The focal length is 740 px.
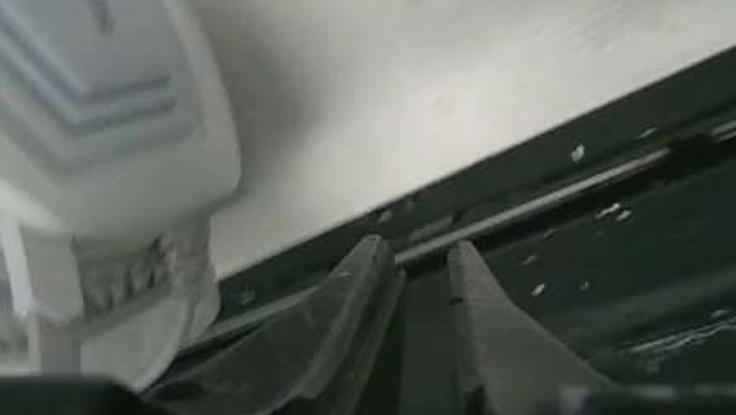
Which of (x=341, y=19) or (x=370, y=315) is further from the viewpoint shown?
(x=341, y=19)

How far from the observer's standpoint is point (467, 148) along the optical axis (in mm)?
237

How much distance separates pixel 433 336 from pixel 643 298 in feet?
0.273

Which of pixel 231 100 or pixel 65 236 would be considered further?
pixel 231 100

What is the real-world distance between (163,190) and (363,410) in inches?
4.45

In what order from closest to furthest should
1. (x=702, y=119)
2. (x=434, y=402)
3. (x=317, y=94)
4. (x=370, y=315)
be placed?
(x=370, y=315) → (x=702, y=119) → (x=317, y=94) → (x=434, y=402)

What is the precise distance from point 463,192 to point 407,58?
5.1 cm

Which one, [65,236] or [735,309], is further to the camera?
[735,309]

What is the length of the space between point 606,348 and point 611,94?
10.4 cm

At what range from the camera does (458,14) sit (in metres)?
0.211

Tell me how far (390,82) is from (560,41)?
0.055 m

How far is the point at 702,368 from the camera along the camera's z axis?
0.261 meters

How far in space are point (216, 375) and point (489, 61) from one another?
0.516 ft

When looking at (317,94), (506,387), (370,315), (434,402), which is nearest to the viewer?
(506,387)

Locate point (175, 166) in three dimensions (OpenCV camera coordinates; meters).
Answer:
(-0.050, -0.011, 0.199)

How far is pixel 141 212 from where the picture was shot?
0.192 m

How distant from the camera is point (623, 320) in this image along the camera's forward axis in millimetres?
258

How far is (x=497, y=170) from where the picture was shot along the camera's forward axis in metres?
0.239

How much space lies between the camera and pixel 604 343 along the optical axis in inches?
10.52

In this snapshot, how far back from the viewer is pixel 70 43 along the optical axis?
7.10 inches

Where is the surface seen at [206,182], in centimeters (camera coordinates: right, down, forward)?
(-4.3, -0.7, 20.6)

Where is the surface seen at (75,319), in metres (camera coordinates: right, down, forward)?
(-0.070, 0.027, 0.186)

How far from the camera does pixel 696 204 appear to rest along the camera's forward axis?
223mm
